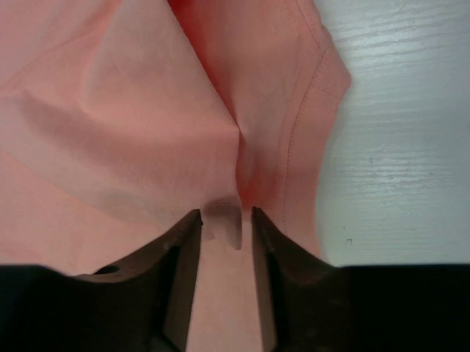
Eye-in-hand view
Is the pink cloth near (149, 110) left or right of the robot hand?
left
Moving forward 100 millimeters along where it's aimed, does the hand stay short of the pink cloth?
nope
